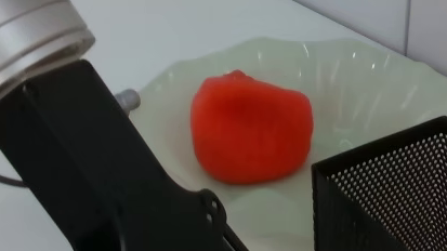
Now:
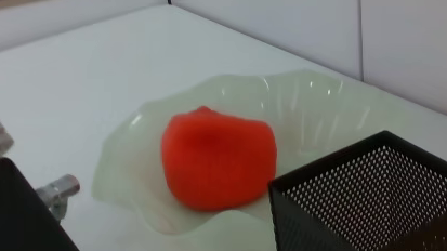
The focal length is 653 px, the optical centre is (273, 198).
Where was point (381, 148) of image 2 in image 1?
[437, 136]
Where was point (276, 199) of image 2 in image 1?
[319, 184]
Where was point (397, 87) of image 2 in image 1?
[445, 65]
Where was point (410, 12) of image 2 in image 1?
out of view
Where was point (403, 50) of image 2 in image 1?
out of view
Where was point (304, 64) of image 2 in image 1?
[345, 33]
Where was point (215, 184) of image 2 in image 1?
[246, 156]
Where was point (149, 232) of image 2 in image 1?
hidden
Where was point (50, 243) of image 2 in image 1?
moved
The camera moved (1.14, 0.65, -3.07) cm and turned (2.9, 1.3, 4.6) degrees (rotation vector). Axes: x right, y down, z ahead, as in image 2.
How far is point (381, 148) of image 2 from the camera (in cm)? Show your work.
Same point in image 1: (437, 136)
Lens distortion: small
With the camera's turn undone = (437, 136) rotated by (-2.9, -1.3, -4.6) degrees = (417, 157)
Parallax in x = 417 - 381 = 36 px
Pixels from centre = 417 - 273 = 144 px
Depth = (focal length * move right - pixels from centre * move ahead) / parallax = (653 * 1.14 - 144 * (-3.07)) / 36 = (744.42 - (-442.08)) / 36 = 1186.5 / 36 = 33.0 cm
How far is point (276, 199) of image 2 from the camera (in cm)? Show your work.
Same point in image 1: (319, 184)
Lens distortion: small
With the camera's turn undone = (319, 184) rotated by (-2.9, -1.3, -4.6) degrees = (304, 214)
Parallax in x = 304 - 276 = 28 px
Pixels from centre = 304 - 273 = 31 px
Depth = (focal length * move right - pixels from centre * move ahead) / parallax = (653 * 1.14 - 31 * (-3.07)) / 28 = (744.42 - (-95.17)) / 28 = 839.59 / 28 = 30.0 cm
